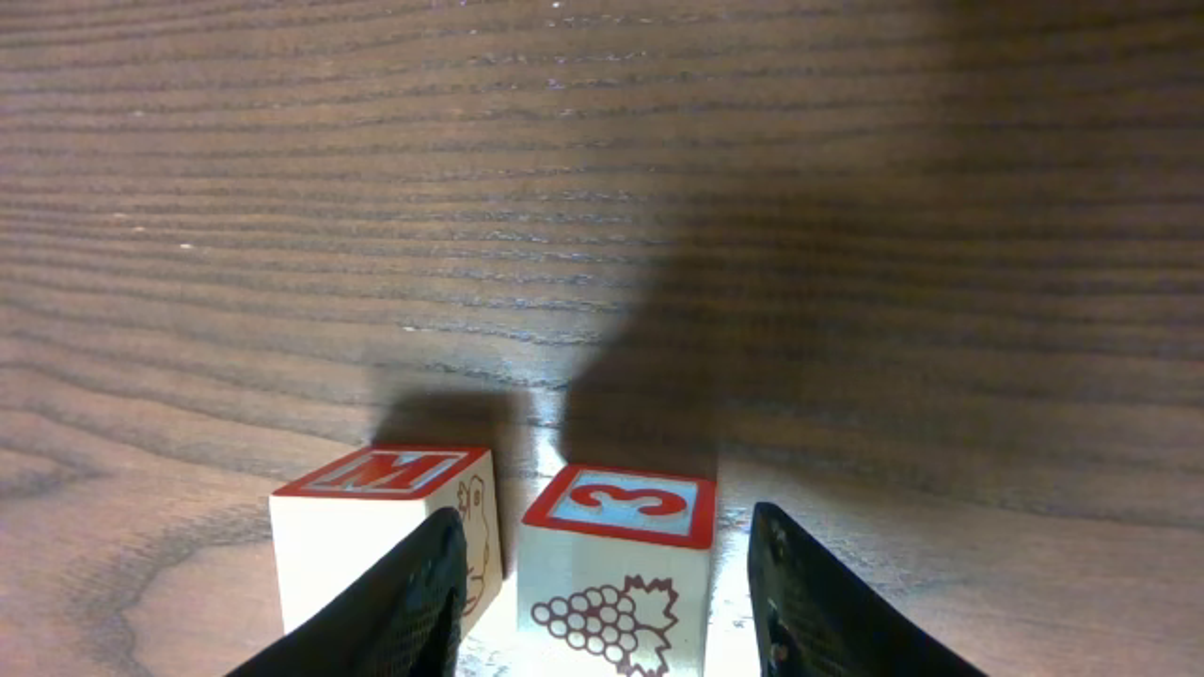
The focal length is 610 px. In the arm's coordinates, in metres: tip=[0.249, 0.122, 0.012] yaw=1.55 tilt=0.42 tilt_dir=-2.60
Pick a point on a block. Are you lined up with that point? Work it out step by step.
Block: at (616, 529)
Where the gripper would land: (595, 559)
Error right in the image ≈ 0.003 m
Error up in the image ≈ 0.005 m
Image right, in the arm's axes = (cos(yaw), sin(yaw)) = (cos(1.55), sin(1.55)) = (0.021, 1.000)
Image up, in the arm's axes = (-sin(yaw), cos(yaw)) = (-1.000, 0.021)
Move = error right · image right + error up · image up = 0.003 · (0.021, 1.000) + 0.005 · (-1.000, 0.021) = (-0.005, 0.003) m
New position = tip + move = (0.249, 0.122) + (-0.005, 0.003) = (0.244, 0.125) m
Length of the move = √((-0.005)² + 0.003²) = 0.006 m
Lined up (within 0.02 m)? 0.006 < 0.02, so yes
